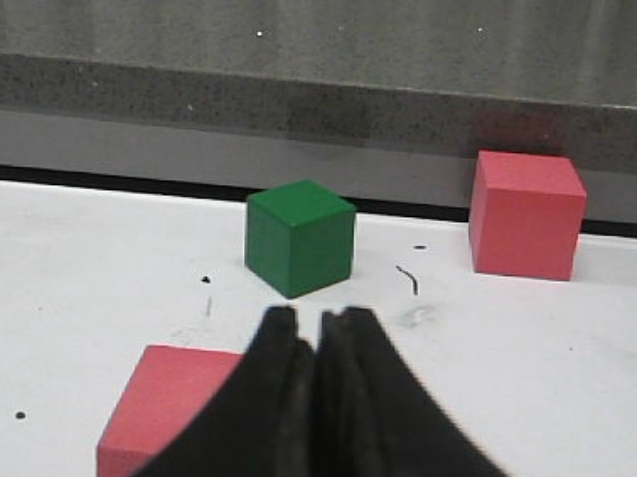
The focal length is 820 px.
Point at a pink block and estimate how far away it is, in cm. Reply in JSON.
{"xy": [526, 208], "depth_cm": 50.1}
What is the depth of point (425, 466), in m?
0.08
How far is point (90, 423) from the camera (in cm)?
37.7
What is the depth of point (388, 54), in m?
0.63
